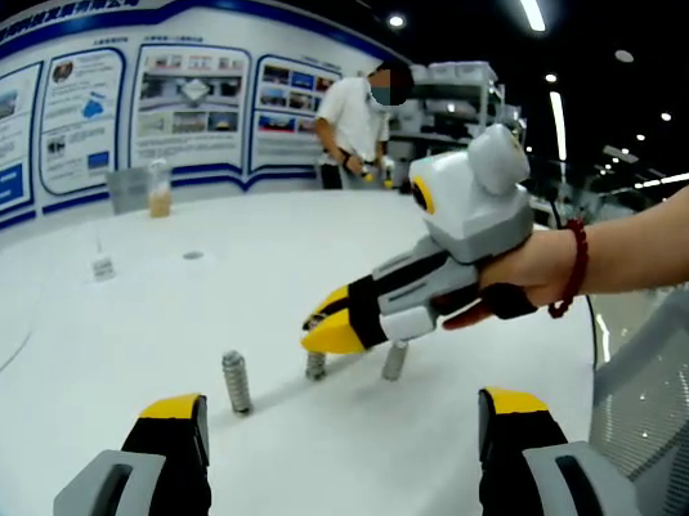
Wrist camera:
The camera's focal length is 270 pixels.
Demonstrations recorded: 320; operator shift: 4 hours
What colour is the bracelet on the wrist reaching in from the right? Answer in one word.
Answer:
Red
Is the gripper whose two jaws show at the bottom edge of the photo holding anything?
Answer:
No, its jaws are open with nothing held between them.
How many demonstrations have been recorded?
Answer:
320 demonstrations have been recorded.
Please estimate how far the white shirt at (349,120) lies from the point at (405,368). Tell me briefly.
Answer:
58.2 in
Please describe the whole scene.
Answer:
A large white table fills most of the view, with a few small metal coiled pieces standing on it near the open jaws of a gripper. An arm reaches in from the right with a grey and white handheld gripper. Behind the table, a person stands near display boards on the wall, under a dark ceiling with bright lights.
